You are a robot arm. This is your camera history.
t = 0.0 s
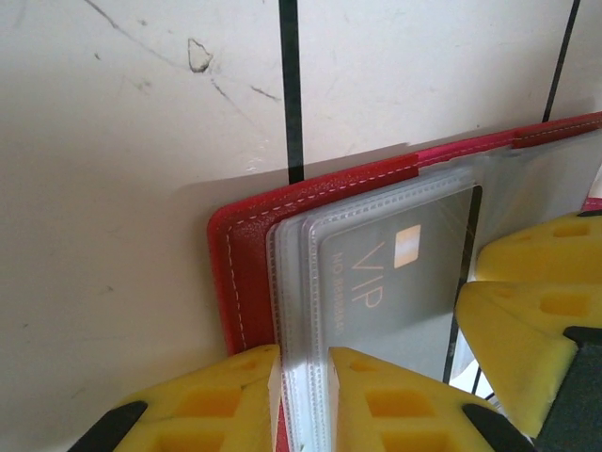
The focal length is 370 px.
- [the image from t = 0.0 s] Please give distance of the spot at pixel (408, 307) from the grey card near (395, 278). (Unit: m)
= 0.014
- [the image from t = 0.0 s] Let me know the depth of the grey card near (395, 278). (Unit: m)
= 0.101
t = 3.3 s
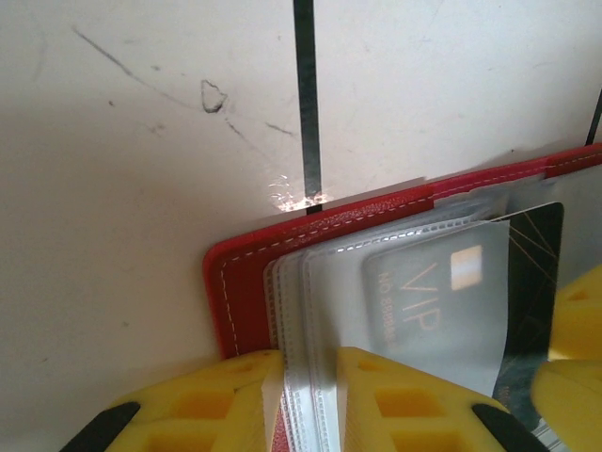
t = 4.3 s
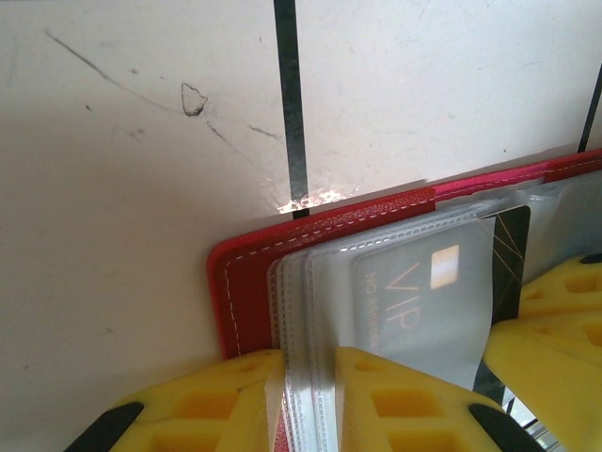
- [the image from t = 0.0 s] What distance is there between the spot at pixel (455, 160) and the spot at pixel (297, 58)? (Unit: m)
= 0.057
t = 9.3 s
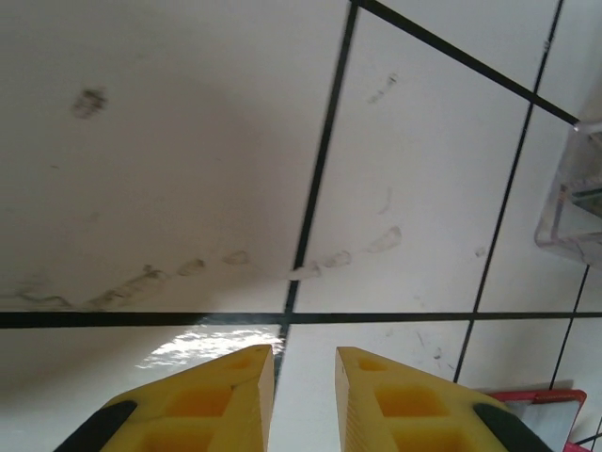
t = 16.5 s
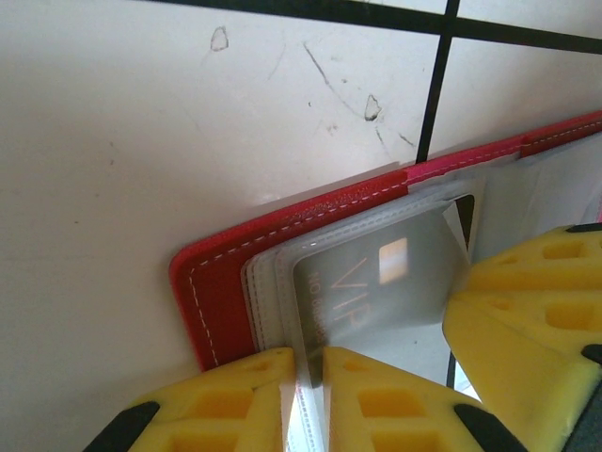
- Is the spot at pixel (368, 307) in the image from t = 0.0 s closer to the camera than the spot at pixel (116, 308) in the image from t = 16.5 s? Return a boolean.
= False
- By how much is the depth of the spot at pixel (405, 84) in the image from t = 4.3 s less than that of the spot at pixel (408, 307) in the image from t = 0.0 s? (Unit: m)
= 0.030
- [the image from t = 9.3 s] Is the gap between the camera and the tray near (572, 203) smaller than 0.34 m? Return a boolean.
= True
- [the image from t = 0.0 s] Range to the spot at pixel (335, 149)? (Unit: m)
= 0.086
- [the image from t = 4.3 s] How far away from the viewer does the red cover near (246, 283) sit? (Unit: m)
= 0.078
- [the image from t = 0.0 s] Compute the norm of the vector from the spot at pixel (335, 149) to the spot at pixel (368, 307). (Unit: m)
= 0.043
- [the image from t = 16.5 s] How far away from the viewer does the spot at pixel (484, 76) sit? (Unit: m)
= 0.093
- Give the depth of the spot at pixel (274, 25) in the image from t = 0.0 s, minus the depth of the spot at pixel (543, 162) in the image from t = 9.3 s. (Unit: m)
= -0.105
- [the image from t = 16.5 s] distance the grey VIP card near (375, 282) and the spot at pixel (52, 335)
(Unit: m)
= 0.069
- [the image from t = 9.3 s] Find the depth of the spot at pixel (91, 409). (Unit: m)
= 0.096
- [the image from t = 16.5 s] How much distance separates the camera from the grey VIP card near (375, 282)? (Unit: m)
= 0.093
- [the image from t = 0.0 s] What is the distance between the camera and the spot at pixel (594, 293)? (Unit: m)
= 0.090
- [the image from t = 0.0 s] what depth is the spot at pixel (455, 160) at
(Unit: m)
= 0.105
